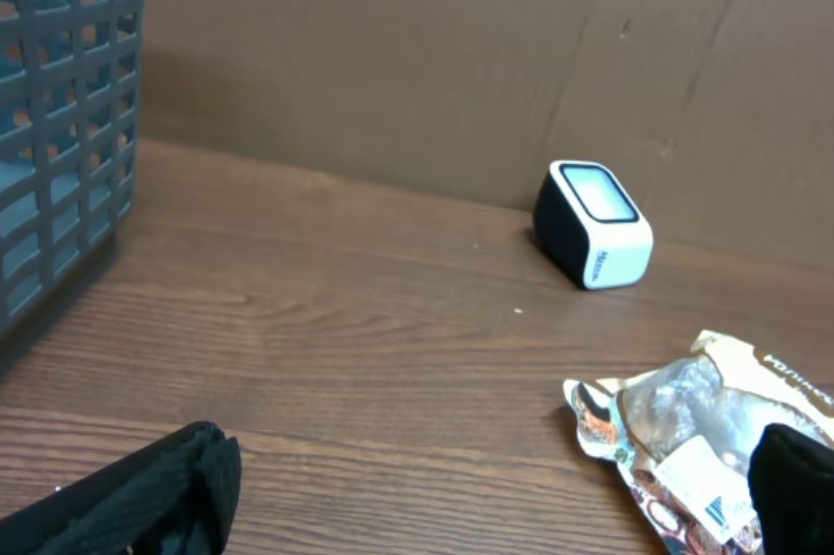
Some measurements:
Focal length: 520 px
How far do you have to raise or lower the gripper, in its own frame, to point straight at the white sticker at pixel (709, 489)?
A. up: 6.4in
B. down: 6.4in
B.
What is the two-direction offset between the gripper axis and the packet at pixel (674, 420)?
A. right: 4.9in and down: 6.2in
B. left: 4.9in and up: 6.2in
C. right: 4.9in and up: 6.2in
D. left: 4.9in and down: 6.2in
A.
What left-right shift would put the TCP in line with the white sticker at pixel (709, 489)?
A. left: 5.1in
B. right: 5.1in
B.
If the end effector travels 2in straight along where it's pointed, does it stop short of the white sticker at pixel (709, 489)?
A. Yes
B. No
A.
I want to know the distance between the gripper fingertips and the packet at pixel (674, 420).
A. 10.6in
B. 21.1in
A.
